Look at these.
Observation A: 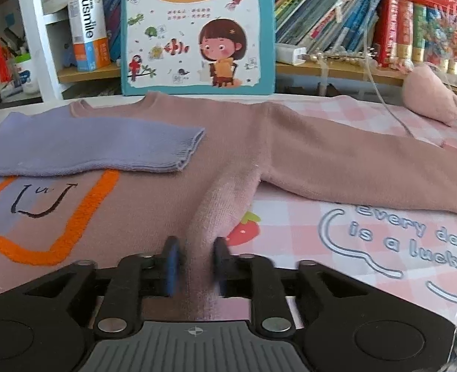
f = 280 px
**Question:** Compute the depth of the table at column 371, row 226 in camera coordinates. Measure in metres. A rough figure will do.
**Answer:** 0.19

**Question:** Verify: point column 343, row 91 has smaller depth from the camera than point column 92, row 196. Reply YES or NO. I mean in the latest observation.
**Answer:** NO.

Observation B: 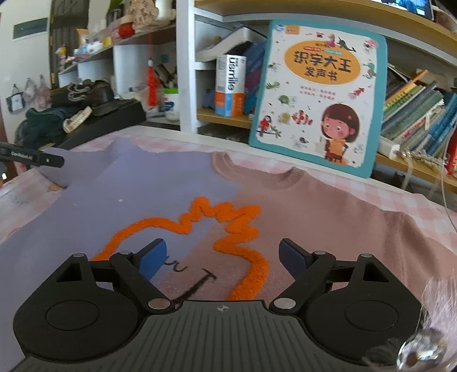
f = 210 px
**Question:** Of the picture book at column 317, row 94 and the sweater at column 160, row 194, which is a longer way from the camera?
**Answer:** picture book

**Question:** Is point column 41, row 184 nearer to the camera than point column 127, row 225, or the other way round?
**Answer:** point column 127, row 225

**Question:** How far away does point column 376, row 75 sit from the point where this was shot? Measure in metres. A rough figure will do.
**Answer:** 0.26

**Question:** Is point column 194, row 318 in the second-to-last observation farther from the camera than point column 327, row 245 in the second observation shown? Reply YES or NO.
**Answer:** NO.

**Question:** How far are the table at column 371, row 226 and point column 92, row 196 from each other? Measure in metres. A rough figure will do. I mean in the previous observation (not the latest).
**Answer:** 0.22

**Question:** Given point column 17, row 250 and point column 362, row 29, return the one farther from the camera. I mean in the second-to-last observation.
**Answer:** point column 362, row 29

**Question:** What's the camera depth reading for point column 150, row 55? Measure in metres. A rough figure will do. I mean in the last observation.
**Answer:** 0.74

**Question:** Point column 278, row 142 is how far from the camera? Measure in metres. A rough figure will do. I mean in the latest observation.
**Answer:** 0.38

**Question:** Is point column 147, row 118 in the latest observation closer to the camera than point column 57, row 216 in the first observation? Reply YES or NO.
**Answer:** NO.

